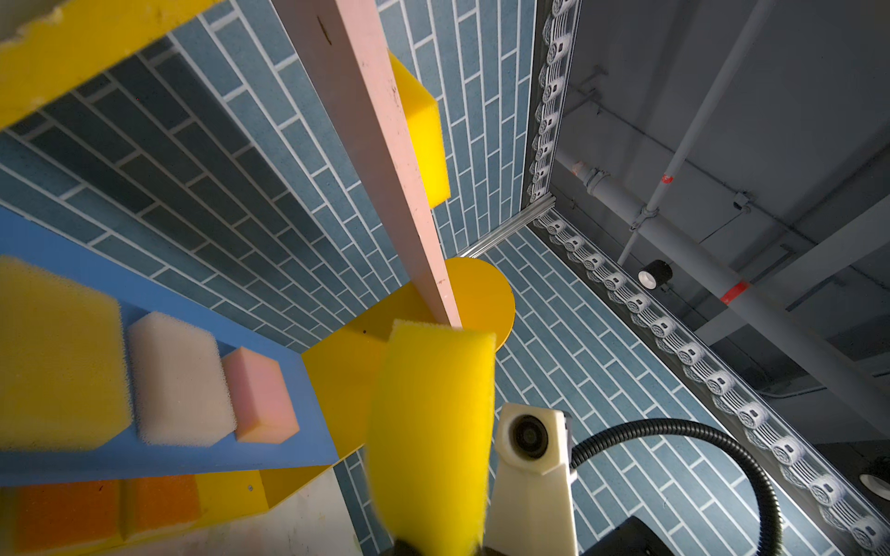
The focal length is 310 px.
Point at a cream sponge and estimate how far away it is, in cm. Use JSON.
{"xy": [183, 406], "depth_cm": 25.8}
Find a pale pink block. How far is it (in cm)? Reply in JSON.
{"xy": [261, 398], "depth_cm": 35.4}
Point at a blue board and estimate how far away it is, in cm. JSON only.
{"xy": [125, 458], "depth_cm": 22.2}
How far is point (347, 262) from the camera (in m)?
0.767
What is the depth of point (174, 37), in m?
0.362
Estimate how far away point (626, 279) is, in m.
0.879
